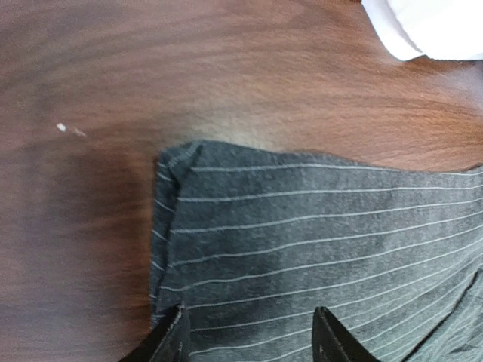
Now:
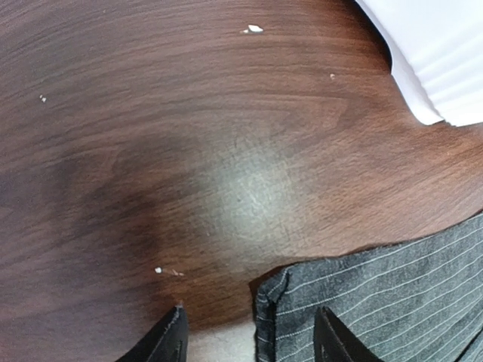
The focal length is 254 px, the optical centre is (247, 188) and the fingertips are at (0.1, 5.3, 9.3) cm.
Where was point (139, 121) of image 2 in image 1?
out of view
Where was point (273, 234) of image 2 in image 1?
[194, 105]
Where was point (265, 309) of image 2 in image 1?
[166, 191]
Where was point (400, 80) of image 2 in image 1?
[371, 9]
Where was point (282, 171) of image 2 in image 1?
[216, 46]
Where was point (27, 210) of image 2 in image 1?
out of view
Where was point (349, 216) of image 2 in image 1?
[292, 110]
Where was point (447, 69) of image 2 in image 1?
out of view
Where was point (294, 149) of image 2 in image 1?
[235, 31]
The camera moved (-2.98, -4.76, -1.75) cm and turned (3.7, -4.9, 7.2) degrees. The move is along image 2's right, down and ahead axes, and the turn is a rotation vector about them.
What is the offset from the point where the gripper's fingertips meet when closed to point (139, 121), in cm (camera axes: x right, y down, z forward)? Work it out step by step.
In image 1: out of view, so can't triangulate
Estimated depth ~ 11.2 cm
Right of the camera ~ -5.2 cm
Down from the camera ~ -3.2 cm
From the fingertips = (right, down, depth) - fingertips = (-5.2, -3.2, 11.2) - (0.1, 5.3, 9.3) = (-5.3, -8.5, 1.9) cm
Would closing now pinch that exact spot? no
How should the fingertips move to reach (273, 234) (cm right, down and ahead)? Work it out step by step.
In image 1: (194, 105)
Lens distortion: small
Corrected for the turn = (194, 105) rotated by (-3.7, 4.9, -7.2) degrees = (208, 130)
Disparity in y = 130 - 234 = -104 px
Pixels from centre = 130 - 188 = -58 px
Depth = (focal length * move down - pixels from centre * move ahead) / disparity = (254 * (-4.76) - (-58) * (-1.75)) / (-104) = (-1209.04 - 101.5) / (-104) = -1310.54 / (-104) = 12.6 cm
Right of the camera = (x - centre x) * depth / focal length = (273 - 247) * 12.6 / 254 = 1.3 cm
Down from the camera = (y - centre y) * depth / focal length = (234 - 188) * 12.6 / 254 = 2.3 cm
From the fingertips = (right, down, depth) - fingertips = (1.3, 2.3, 12.6) - (0.1, 5.3, 9.3) = (1.2, -3.0, 3.3) cm
Would closing now pinch that exact spot? no
